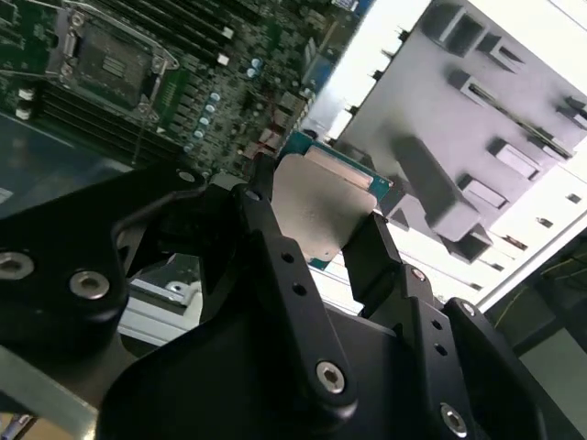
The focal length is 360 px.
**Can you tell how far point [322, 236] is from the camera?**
6.0 inches or so.

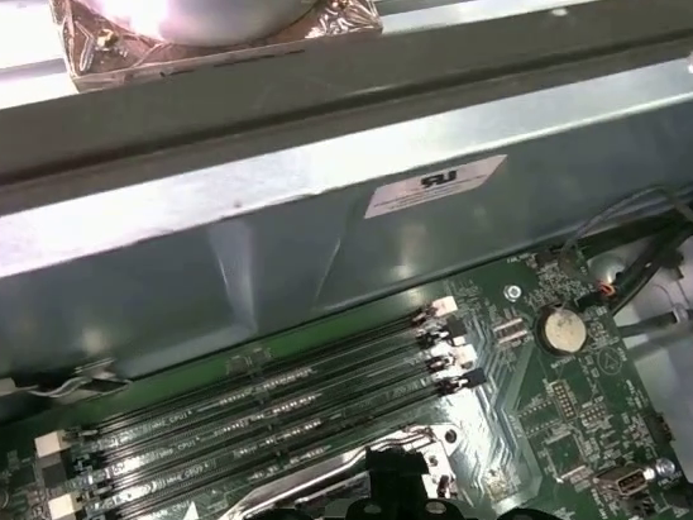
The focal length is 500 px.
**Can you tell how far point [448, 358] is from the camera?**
8.0 inches or so.

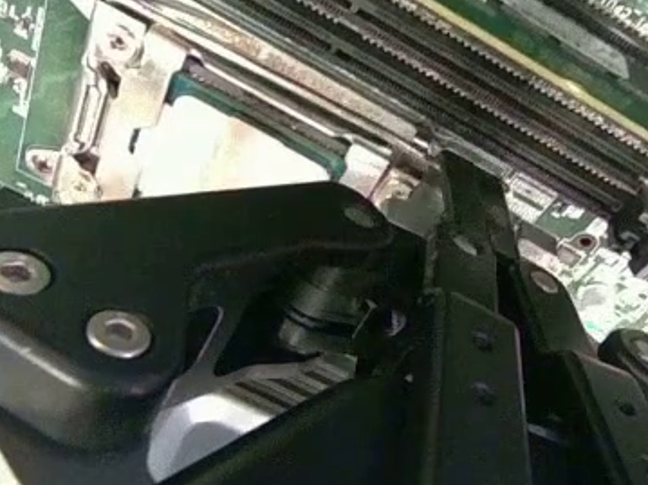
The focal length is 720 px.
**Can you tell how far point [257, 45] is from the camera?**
6.1 inches or so.

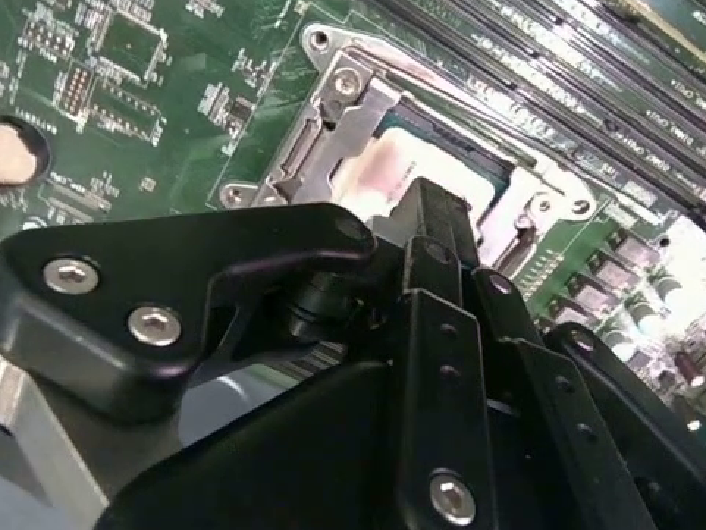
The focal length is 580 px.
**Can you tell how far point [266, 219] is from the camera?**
4.1 inches or so.

